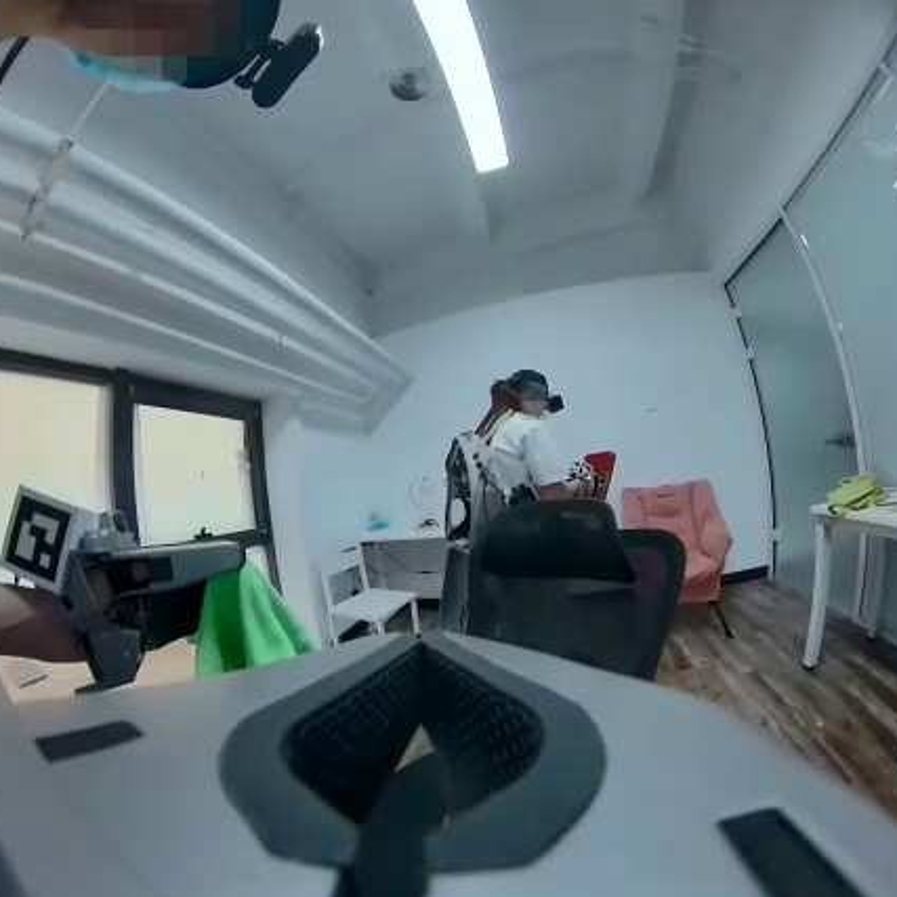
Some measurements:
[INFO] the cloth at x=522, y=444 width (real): 9 in.
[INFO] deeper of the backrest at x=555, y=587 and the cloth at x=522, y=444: The cloth.
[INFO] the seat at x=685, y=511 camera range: 73 in.
